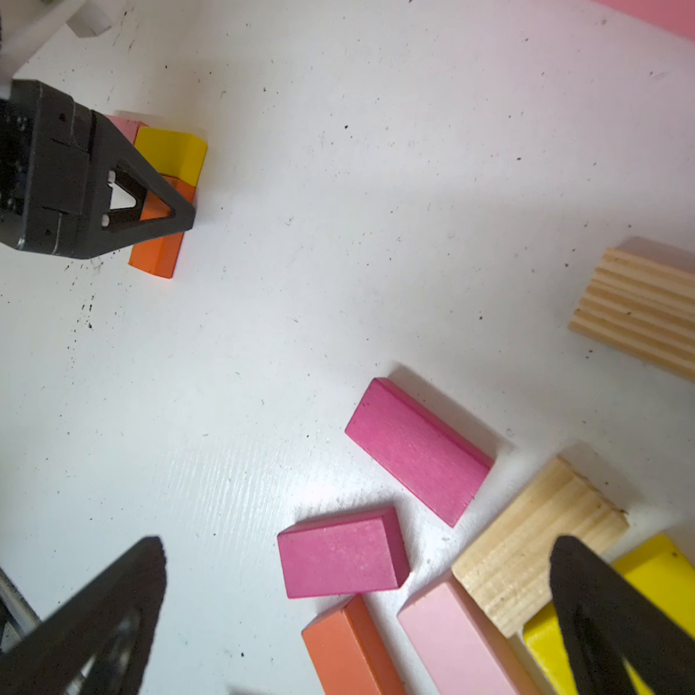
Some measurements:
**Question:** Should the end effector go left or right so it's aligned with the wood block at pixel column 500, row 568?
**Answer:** right

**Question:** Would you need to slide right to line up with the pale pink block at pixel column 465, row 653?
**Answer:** yes

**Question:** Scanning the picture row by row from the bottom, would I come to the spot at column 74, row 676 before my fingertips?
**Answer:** yes

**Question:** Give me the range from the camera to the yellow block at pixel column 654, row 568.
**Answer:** 12.8 cm

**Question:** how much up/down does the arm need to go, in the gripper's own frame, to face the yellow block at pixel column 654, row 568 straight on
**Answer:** 3.1 cm down

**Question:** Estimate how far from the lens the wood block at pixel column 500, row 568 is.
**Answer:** 14.8 cm

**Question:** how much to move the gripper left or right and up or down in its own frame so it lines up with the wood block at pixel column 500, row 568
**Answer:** 5.6 cm right / 5.0 cm down

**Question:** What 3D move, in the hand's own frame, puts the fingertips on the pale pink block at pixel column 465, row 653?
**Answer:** 4.4 cm right / 7.9 cm down / 2.2 cm forward

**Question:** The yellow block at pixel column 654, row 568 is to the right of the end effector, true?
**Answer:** yes

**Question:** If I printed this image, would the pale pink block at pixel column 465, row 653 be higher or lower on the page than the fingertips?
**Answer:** lower

